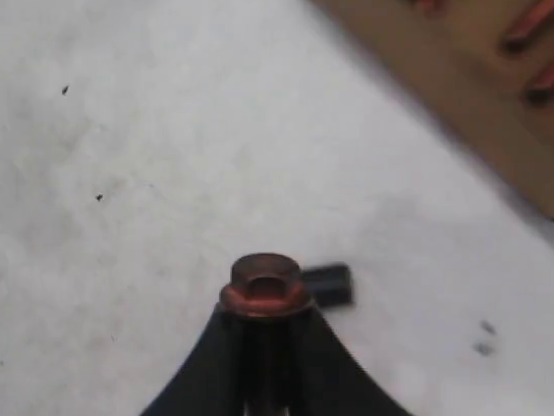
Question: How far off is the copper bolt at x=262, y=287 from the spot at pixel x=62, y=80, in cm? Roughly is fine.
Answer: 20 cm

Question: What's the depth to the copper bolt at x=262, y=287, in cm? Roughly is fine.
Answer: 10 cm

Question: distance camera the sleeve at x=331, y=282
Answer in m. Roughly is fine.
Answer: 0.23 m

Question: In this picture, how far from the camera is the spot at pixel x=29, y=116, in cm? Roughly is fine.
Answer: 25 cm

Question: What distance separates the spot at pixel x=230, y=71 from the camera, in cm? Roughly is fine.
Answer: 25 cm

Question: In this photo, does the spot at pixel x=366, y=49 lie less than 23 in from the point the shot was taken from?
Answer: yes

